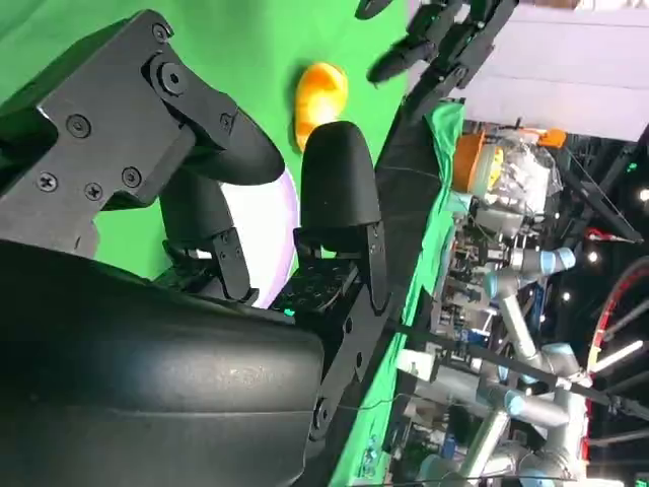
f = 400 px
From where the picture was taken, the spot at pixel <285, 252> is about 44 centimetres away.
The spot at pixel <437, 83> is at a depth of 31 centimetres.
Going straight from the spot at pixel <437, 83> to the spot at pixel <285, 252> covers 23 centimetres.
